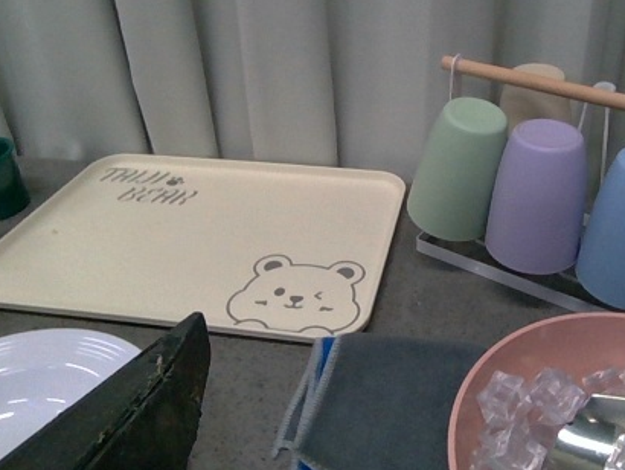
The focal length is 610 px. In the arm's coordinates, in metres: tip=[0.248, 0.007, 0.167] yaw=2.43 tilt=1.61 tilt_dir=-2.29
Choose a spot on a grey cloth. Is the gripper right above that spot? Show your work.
Grey cloth: at (366, 423)
Spot straight below the gripper: below the image
Gap right in the image ≈ -0.035 m
Gap up in the image ≈ 0.211 m
Image right, in the arm's axes = (cos(yaw), sin(yaw)) = (cos(2.43), sin(2.43)) = (-0.757, 0.653)
Image up, in the arm's axes = (-sin(yaw), cos(yaw)) = (-0.653, -0.757)
Move = gap right · image right + gap up · image up = -0.035 · (-0.757, 0.653) + 0.211 · (-0.653, -0.757) = (-0.111, -0.183) m
Target = tip + move = (0.248, 0.007) + (-0.111, -0.183) = (0.137, -0.176) m
Length of the move = √((-0.111)² + (-0.183)²) = 0.214 m
Lined up (within 0.02 m)? 0.214 ≥ 0.02, so no
